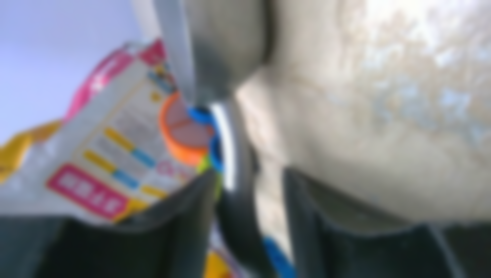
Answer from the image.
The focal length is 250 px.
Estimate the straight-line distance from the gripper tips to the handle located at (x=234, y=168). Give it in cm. 3.4 cm
